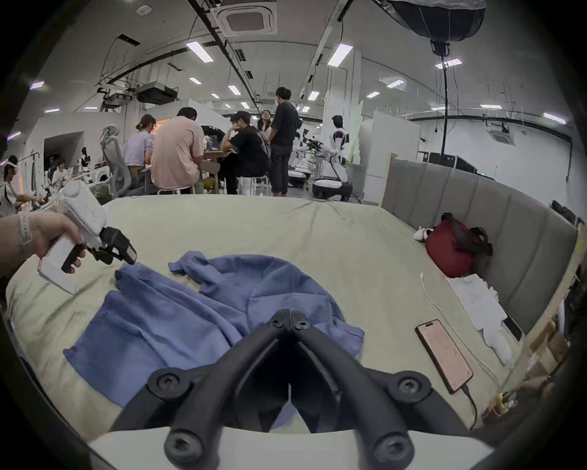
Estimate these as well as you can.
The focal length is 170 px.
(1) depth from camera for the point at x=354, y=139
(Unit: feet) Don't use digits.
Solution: ten feet
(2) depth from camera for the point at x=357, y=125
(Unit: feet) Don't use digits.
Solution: ten feet
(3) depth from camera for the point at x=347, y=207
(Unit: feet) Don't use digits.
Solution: three feet
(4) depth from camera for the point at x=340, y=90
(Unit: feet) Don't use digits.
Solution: fourteen feet
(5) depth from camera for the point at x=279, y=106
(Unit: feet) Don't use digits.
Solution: six feet
